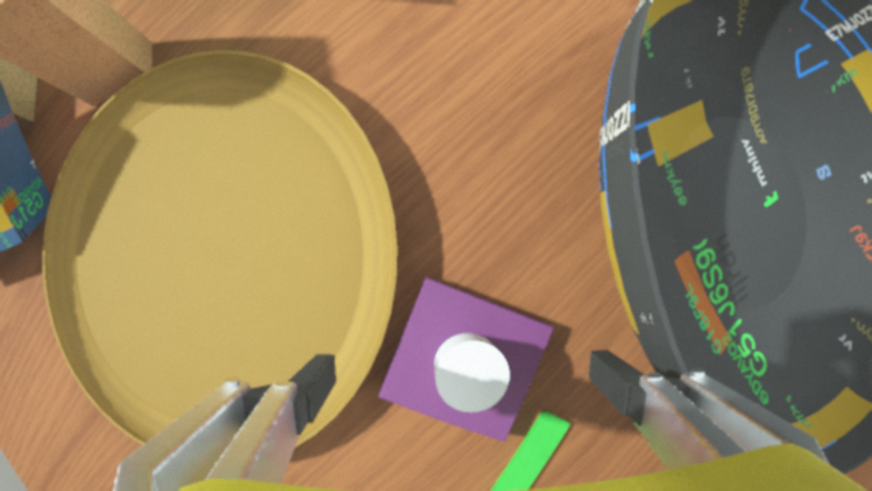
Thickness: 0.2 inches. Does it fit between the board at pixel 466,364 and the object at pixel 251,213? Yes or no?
Yes

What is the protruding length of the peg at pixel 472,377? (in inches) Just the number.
0.9

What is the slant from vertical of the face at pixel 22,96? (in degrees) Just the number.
0

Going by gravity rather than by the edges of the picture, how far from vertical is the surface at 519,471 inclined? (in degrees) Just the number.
90

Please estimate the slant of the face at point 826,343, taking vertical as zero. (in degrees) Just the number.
53

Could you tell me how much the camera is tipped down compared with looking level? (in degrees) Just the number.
86

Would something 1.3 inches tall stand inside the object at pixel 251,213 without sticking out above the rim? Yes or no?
No

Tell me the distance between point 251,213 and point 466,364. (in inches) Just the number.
4.9

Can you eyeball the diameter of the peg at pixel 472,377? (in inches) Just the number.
1.2

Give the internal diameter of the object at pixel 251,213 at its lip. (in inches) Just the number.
8.1

